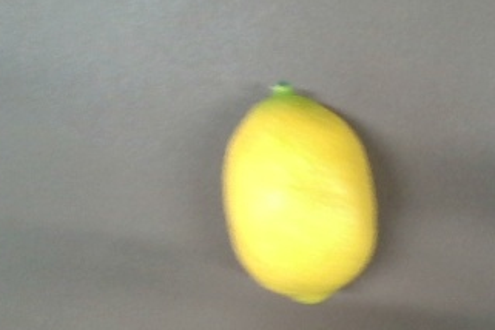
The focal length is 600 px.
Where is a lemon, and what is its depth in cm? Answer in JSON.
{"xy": [299, 202], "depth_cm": 22.6}
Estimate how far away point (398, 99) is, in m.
0.277
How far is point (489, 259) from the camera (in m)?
0.288
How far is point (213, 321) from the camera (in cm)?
29.9
